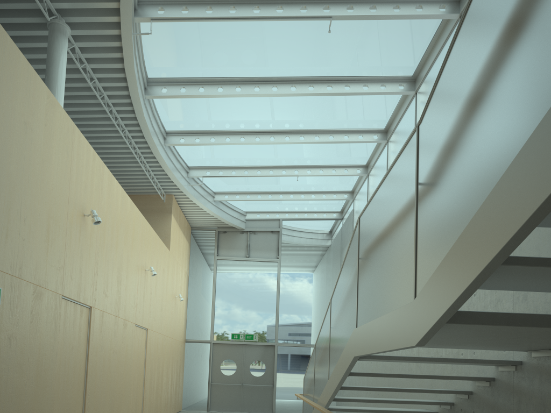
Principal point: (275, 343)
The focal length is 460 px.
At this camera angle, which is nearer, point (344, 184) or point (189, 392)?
point (344, 184)

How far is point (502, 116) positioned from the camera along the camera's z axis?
1631mm

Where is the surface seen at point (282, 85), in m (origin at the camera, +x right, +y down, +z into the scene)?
(0.11, -4.26, 7.54)

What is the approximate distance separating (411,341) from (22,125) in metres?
4.15

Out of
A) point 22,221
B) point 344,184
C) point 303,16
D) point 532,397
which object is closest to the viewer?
point 532,397

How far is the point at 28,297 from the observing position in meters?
4.54

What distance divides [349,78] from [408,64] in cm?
94

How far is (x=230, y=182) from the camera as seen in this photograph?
11818mm

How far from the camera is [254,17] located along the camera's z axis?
19.1 ft

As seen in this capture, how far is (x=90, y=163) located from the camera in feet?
19.6

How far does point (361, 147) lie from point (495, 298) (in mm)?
6588

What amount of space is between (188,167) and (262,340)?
5.47 meters

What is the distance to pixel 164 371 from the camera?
11.1 metres

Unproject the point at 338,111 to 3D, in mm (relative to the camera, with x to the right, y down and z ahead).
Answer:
(1168, -4329, 8517)

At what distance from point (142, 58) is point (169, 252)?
4754 millimetres

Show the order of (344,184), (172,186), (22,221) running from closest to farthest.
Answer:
(22,221)
(172,186)
(344,184)

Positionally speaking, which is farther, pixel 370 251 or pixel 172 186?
pixel 172 186

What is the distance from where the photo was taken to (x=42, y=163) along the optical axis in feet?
15.4

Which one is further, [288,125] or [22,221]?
[288,125]

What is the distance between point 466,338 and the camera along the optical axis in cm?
303

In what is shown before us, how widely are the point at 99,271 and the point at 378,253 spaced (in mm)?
4498

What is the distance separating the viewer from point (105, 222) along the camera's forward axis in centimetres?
661

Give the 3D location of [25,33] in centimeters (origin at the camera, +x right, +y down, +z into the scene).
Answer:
(-305, -378, 558)
